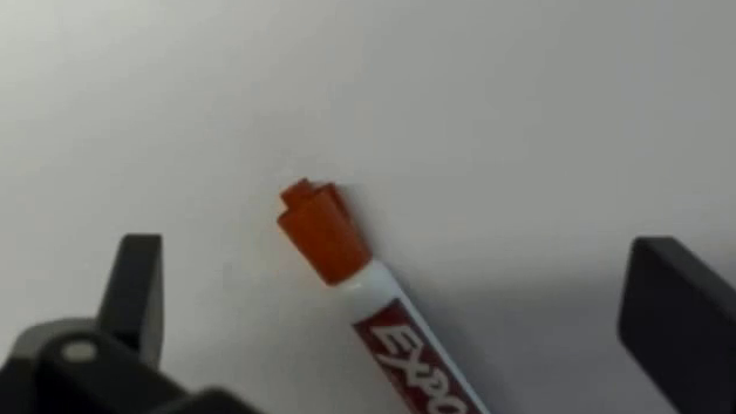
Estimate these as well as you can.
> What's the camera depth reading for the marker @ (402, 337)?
Around 23.6 centimeters.
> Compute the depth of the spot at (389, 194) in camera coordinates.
Around 23.9 centimeters.
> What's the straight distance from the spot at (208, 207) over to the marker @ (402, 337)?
Around 6.3 centimeters.
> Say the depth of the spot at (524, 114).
Around 24.0 centimeters.
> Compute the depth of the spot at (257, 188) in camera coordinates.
Around 23.5 centimeters.
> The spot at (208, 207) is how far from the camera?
Around 23.4 centimeters.
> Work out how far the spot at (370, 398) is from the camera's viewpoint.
Around 24.7 centimeters.
